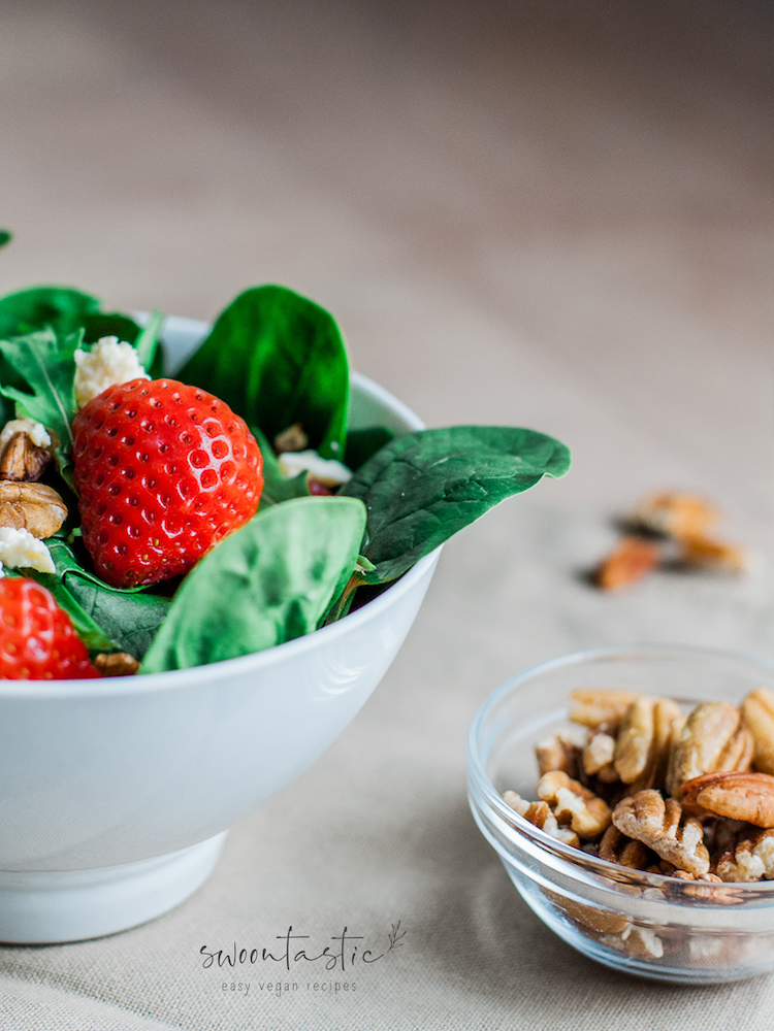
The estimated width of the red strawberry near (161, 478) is 4 cm.
